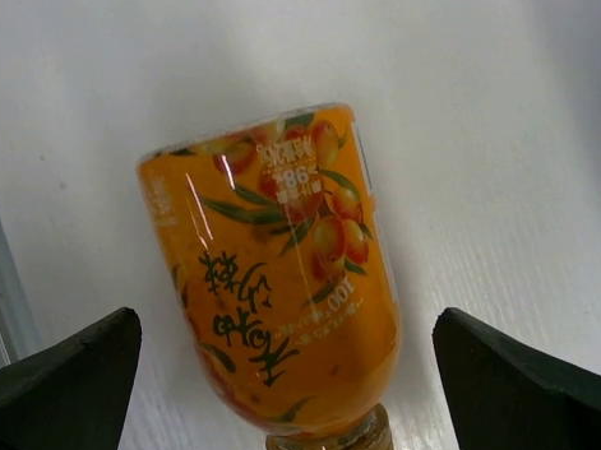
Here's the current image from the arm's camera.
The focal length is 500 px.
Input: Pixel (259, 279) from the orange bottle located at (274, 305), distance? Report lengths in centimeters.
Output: About 0.7 cm apart.
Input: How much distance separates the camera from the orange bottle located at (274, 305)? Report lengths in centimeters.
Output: The camera is 12.0 cm from the orange bottle located at (274, 305).
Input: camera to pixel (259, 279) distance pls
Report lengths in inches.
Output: Its depth is about 4.7 in.
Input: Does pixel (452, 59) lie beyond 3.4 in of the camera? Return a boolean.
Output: True
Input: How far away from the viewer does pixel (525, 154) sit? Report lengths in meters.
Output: It's about 0.187 m away.
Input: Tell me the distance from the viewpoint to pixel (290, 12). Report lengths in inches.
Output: The camera is 7.4 in from pixel (290, 12).
